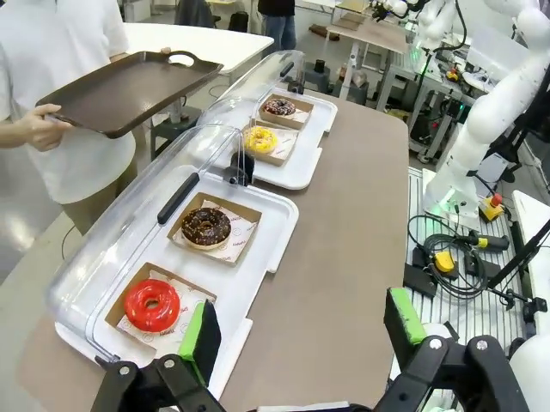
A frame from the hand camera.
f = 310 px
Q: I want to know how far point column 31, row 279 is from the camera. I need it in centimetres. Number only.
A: 130.3
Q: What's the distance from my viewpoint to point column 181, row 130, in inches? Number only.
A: 63.4
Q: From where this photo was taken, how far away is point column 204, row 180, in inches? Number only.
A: 26.4
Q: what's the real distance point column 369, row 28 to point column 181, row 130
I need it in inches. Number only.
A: 66.0
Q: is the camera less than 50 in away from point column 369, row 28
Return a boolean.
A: false
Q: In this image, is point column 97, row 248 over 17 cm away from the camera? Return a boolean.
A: true
